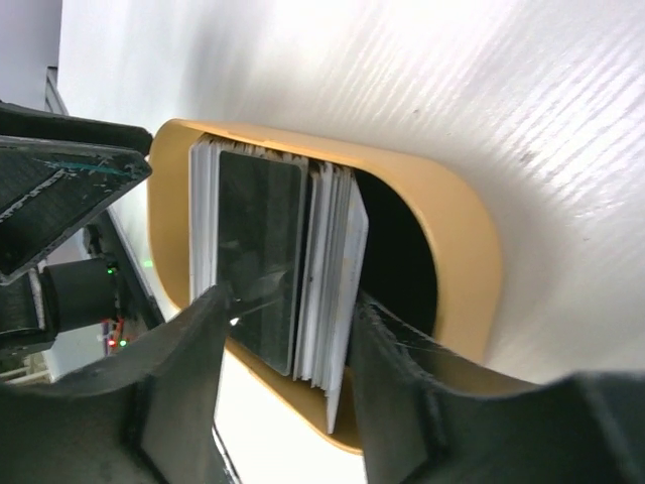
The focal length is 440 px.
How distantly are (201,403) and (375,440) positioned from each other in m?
0.042

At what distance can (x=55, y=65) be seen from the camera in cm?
52.3

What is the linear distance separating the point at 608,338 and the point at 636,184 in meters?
0.043

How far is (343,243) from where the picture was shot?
148 mm

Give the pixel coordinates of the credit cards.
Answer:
(262, 252)

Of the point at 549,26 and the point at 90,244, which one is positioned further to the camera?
the point at 90,244

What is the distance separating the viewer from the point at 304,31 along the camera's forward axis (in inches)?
7.69

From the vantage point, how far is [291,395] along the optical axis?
0.173 meters

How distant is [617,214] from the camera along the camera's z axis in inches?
4.83

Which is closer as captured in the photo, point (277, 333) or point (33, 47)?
point (277, 333)

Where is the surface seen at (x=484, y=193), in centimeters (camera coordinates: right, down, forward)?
(5.3, -1.6, 14.8)

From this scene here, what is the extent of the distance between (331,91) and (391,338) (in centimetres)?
12.7

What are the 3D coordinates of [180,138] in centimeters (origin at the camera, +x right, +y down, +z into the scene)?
(-7.5, -5.4, 22.4)

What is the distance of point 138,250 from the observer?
1.241ft

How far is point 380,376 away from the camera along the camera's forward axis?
93mm

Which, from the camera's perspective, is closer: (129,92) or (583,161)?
(583,161)

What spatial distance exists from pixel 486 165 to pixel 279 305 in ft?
0.292

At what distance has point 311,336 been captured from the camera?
16.4 centimetres
